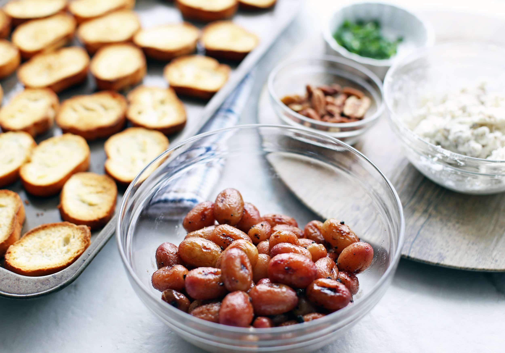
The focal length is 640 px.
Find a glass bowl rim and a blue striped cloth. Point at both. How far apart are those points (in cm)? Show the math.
Glass bowl rim: pixel (271, 330), depth ≈ 34.6 cm
Blue striped cloth: pixel (202, 171), depth ≈ 49.0 cm
Gap in the image plane ≈ 9.9 cm
Depth gap = 49.0 - 34.6 = 14.4 cm
Total distance = √(gap in the image plane² + depth gap²) = √(9.9² + 14.4²) = 17.5 cm
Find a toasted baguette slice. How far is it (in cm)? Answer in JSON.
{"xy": [47, 249], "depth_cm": 45.3}
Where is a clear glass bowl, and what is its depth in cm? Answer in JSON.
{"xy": [323, 76], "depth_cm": 62.3}
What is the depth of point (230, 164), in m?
0.499
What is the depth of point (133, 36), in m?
0.654
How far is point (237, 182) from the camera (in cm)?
50.1
